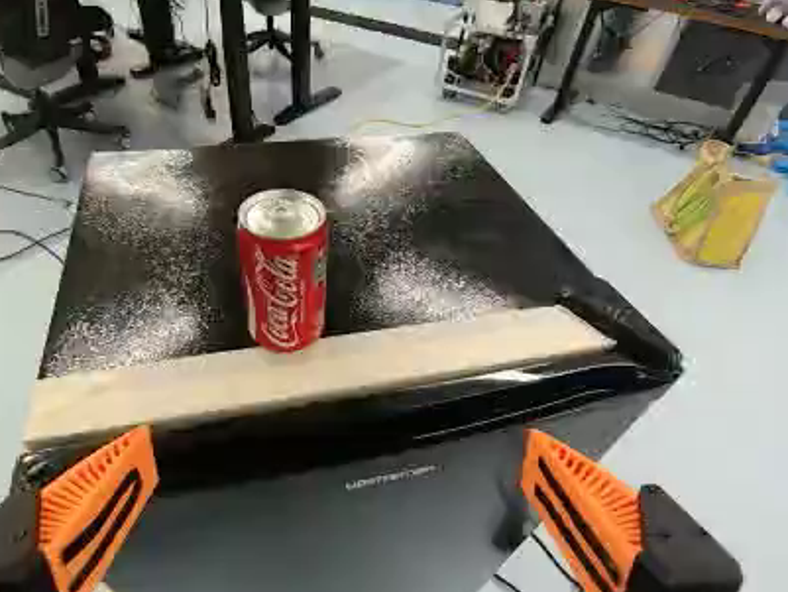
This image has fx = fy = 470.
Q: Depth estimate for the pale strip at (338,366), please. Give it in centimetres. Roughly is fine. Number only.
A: 34
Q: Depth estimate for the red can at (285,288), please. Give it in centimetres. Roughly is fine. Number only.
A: 30
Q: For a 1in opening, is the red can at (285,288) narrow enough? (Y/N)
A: N
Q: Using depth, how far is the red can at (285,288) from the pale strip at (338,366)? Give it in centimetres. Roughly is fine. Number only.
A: 8
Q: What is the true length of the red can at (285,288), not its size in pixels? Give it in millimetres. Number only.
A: 112
